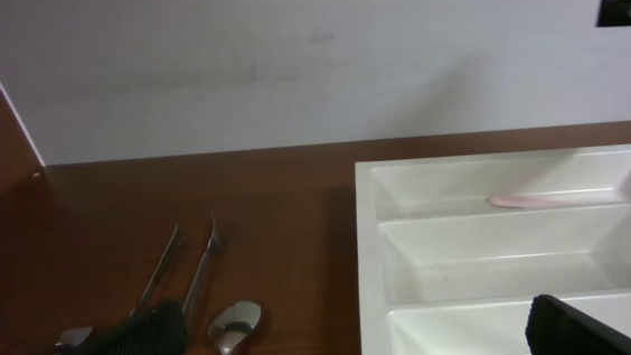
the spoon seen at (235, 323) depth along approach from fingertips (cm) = 15
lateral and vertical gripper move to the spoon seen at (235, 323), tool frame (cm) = 10 to the left / 16 down
